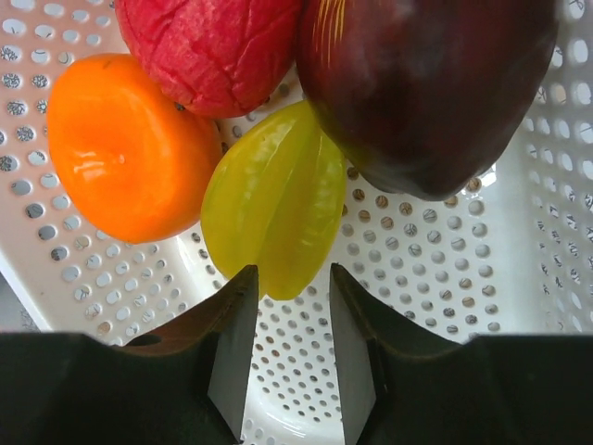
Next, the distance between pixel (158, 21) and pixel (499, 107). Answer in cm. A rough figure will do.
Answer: 10 cm
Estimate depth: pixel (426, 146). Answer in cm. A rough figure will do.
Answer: 11 cm
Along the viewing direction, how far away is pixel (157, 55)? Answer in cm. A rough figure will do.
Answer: 12 cm
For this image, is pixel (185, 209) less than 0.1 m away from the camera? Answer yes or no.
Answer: no
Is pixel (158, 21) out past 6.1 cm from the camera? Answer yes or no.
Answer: yes
